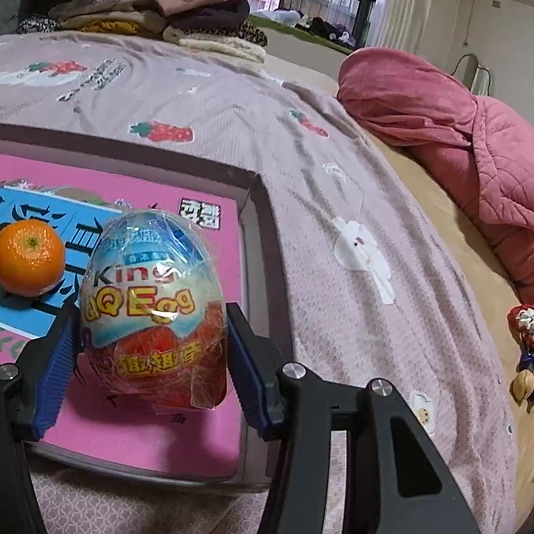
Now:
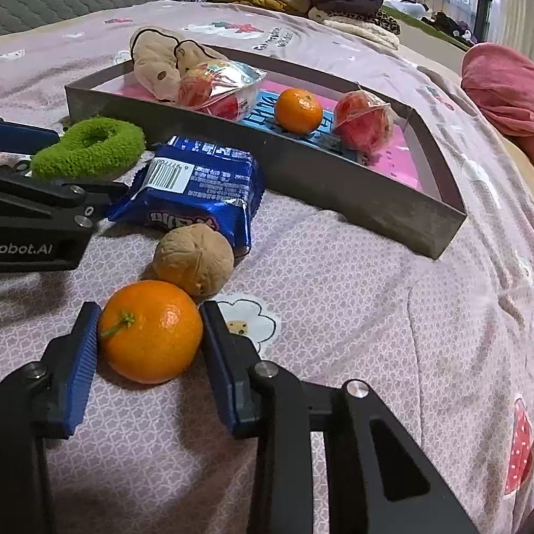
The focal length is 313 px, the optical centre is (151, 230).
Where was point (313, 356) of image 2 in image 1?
out of view
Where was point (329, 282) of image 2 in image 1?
out of view
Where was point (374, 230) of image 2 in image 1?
[117, 487]
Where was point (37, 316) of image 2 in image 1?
out of view
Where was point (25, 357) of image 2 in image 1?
out of view
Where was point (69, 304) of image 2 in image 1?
out of view
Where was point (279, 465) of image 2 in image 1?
on the gripper
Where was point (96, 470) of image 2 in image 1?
out of view
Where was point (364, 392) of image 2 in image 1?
on the gripper
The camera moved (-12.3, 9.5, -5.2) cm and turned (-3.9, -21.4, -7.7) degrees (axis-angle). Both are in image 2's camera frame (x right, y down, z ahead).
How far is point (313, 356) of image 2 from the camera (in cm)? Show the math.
In image 1: out of view, so can't triangulate
Depth ≈ 10.4 cm
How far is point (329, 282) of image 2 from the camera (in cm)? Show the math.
In image 1: out of view, so can't triangulate
Depth ≈ 12.6 cm
